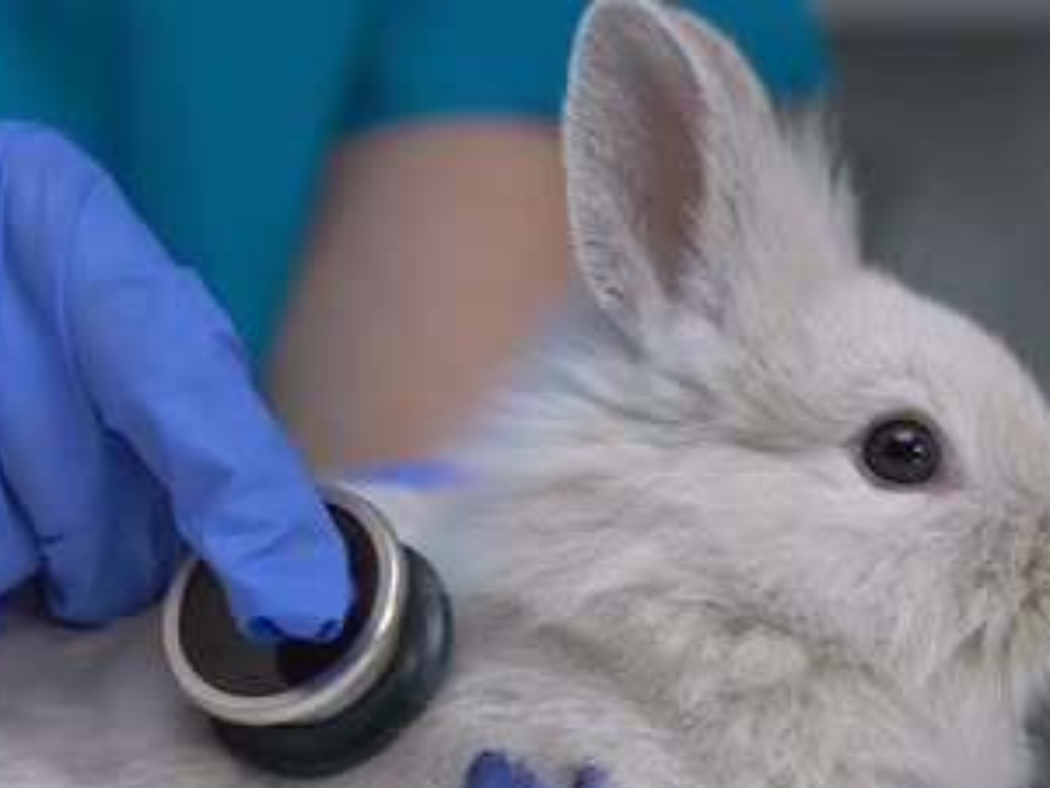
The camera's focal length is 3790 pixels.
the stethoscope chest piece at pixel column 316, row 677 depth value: 62.6 cm.
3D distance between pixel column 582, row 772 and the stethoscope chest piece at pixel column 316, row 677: 4.7 cm.
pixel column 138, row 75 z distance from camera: 85.2 cm.
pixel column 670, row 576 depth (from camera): 63.8 cm.
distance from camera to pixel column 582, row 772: 62.9 cm.
